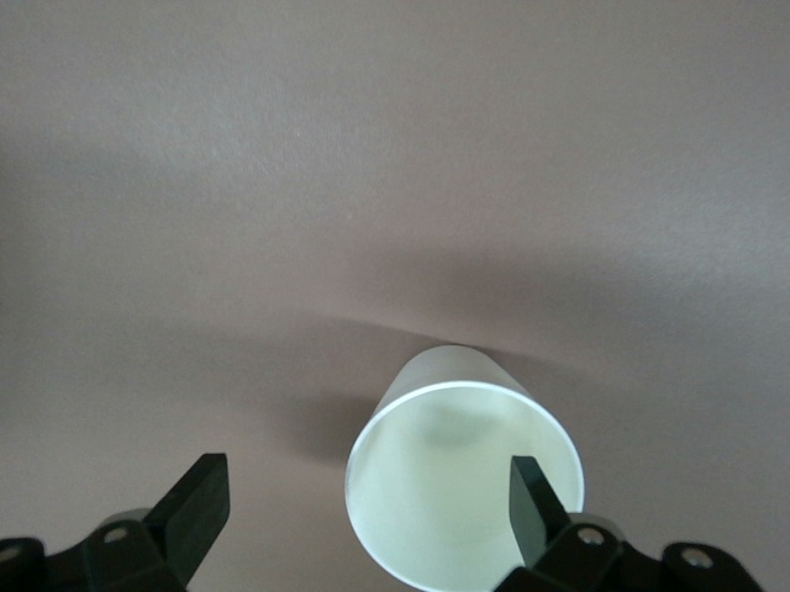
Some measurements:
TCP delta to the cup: right: 2.9 cm; down: 2.7 cm; forward: 2.0 cm
